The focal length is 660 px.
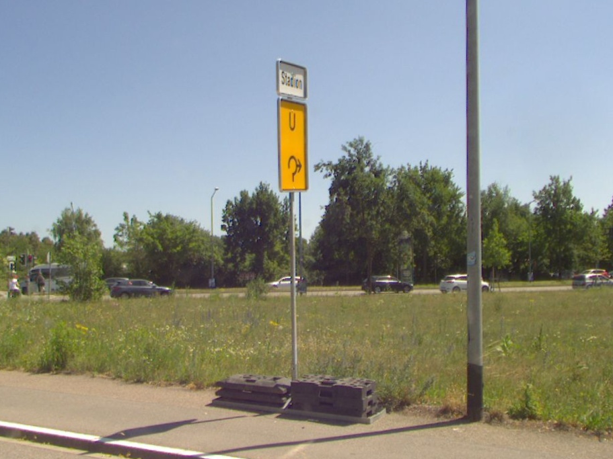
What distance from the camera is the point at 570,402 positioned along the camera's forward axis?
7020 mm

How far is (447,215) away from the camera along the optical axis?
73.1 m

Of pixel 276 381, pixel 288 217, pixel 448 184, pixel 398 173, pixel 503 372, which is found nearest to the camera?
pixel 276 381

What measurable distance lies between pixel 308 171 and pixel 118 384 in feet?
12.3

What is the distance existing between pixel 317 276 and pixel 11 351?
69.1m

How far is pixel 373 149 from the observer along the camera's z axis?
48457mm

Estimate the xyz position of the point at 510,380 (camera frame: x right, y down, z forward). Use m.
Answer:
(2.47, 1.78, 8.18)

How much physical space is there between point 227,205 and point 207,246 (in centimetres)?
678

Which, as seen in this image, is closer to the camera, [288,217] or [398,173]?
[398,173]

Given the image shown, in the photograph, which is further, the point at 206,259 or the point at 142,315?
the point at 206,259

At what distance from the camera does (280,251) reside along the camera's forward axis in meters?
79.0

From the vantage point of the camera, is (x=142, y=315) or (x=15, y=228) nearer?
(x=142, y=315)

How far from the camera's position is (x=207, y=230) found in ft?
248

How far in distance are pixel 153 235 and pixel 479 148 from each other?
61.6 m

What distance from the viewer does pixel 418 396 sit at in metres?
7.03

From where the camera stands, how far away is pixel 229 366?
885cm

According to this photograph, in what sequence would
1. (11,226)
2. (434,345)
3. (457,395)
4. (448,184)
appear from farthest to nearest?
(448,184) → (11,226) → (434,345) → (457,395)

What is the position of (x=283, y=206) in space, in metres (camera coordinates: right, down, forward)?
(-2.58, -2.31, 72.13)

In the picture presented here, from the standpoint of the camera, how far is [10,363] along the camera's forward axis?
986cm

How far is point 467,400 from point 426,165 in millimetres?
70564

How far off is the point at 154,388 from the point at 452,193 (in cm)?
7043

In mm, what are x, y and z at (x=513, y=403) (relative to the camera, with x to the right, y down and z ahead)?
(2034, 1661, 6608)

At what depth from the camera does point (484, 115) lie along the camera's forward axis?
22.1ft
